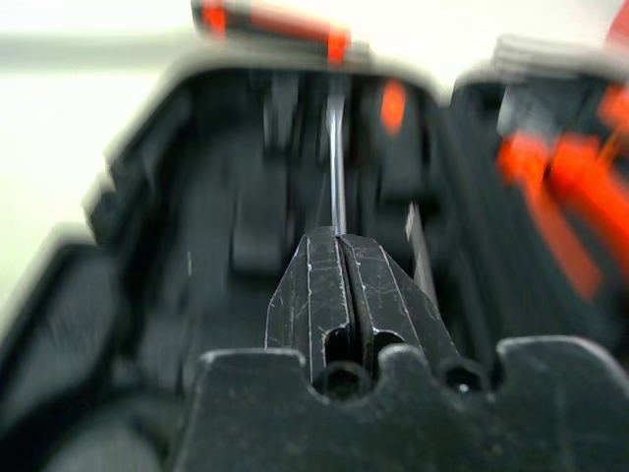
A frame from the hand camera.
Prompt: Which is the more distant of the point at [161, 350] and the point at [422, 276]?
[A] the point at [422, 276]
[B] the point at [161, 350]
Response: A

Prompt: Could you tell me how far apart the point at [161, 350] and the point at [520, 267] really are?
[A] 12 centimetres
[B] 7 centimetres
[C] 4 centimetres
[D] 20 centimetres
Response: A

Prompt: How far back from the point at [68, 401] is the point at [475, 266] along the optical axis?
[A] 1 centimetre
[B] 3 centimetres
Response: B

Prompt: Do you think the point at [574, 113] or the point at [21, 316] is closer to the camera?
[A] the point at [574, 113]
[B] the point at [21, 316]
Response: B

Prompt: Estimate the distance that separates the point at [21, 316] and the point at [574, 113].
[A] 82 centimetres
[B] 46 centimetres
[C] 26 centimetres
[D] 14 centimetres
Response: C

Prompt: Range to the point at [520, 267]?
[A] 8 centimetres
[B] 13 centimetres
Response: B

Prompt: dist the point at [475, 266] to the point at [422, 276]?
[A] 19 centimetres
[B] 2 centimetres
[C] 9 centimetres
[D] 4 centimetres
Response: B

